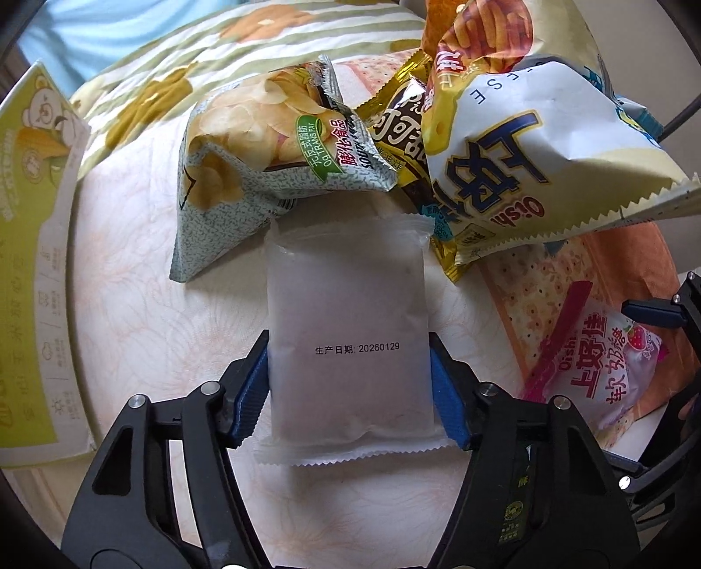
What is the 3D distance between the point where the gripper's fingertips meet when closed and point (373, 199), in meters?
0.08

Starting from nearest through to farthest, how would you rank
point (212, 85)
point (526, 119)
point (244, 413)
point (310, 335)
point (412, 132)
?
point (526, 119) < point (244, 413) < point (310, 335) < point (412, 132) < point (212, 85)

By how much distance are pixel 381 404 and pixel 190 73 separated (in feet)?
2.48

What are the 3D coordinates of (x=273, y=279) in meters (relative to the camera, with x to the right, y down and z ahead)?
(-0.030, 0.004, 0.103)

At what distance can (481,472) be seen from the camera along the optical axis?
1.67 inches

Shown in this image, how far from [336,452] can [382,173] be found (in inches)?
4.14

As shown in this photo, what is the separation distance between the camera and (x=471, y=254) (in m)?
0.12

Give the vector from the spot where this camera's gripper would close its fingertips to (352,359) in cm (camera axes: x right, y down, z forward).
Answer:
(0.1, -0.3, -4.0)

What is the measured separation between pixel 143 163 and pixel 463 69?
0.709 feet

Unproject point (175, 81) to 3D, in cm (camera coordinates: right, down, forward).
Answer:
(-42.8, -45.8, 43.6)

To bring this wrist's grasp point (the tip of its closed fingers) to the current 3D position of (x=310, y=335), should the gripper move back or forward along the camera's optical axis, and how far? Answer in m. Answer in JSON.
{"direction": "back", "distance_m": 0.038}

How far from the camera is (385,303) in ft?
0.32

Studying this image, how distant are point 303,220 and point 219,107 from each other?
2.91 inches

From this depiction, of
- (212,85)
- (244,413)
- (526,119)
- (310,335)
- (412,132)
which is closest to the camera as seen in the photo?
(526,119)

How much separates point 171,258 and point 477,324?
0.569 feet

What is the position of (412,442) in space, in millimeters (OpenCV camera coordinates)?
(25, 70, 90)

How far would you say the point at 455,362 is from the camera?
9.0 cm

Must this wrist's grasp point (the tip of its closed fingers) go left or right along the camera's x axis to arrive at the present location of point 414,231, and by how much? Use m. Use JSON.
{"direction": "right", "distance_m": 0.028}

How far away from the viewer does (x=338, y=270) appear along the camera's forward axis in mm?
101

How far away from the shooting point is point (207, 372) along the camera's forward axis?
115mm

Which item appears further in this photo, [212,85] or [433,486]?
[212,85]

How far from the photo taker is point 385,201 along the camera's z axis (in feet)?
0.48

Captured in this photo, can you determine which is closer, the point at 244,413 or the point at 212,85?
the point at 244,413

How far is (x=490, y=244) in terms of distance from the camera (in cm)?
9.6

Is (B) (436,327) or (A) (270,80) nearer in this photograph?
(A) (270,80)

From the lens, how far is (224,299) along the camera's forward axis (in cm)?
12.7

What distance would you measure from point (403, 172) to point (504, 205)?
6.2 cm
